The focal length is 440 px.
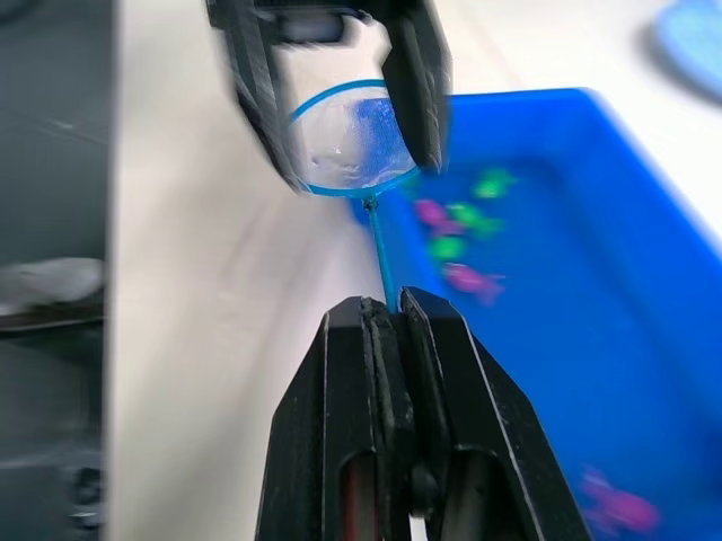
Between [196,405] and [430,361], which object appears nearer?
[430,361]

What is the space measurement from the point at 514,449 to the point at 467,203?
0.952 feet

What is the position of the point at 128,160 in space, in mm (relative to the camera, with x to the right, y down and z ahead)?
(-186, -85, 348)

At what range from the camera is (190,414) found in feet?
0.84

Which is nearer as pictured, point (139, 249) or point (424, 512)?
point (424, 512)

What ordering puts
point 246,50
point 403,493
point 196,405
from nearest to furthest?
point 403,493, point 246,50, point 196,405

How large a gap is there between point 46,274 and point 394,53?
102.5cm

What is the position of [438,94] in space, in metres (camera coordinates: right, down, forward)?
(0.025, -0.056, 0.142)

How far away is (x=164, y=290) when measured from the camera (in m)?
0.29

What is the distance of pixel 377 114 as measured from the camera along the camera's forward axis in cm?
18.8

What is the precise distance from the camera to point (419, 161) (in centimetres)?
14.6

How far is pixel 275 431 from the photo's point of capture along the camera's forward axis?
0.199 ft

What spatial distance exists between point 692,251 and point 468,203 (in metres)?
0.15

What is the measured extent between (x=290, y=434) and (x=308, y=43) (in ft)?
0.50

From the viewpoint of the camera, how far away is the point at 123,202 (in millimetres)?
328

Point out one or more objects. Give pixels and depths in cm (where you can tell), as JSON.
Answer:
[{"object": "net", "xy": [348, 148]}, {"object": "toy fish", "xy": [456, 212], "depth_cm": 32.6}]

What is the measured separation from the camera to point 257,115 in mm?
120

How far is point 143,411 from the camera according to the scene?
25.3cm
